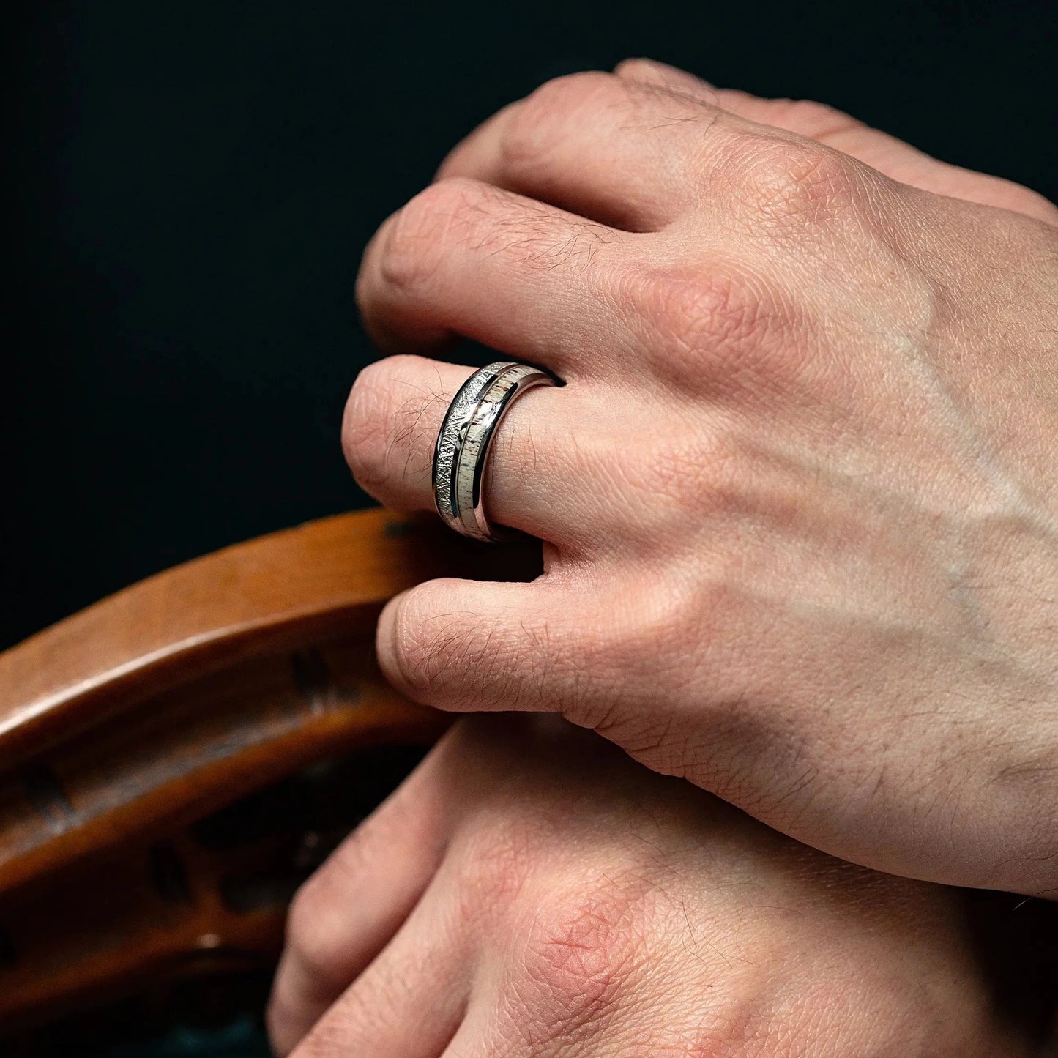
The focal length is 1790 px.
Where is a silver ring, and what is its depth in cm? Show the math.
Position in the image: (475, 442)
Edge pixels: (449, 527), (503, 360)
Apparent size = √((503 − 449)² + (527 − 360)²) = 176 px
Physical size ≈ 2.1 cm
Depth = focal length × physical size / apparent size = 1790 × 2.1 / 176 = 21.4 cm
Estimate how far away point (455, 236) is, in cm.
22.6
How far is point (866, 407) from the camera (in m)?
0.21
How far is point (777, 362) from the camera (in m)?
0.21
